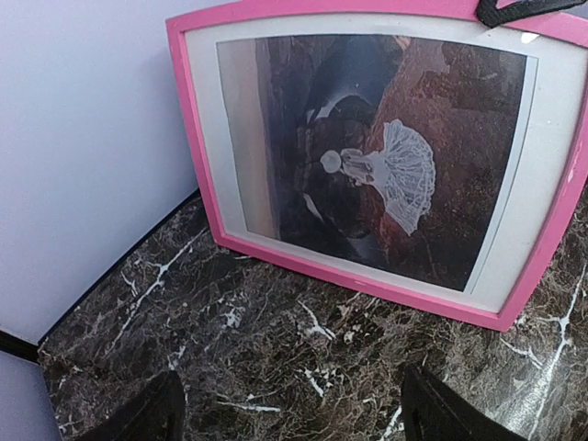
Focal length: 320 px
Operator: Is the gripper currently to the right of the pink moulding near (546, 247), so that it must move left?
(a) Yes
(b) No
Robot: b
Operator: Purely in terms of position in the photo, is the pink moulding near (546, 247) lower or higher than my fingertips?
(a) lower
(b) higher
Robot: b
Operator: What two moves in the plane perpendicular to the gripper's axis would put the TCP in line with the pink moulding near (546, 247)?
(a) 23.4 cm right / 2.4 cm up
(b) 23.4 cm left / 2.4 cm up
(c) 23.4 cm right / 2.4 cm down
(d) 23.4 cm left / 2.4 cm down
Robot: c
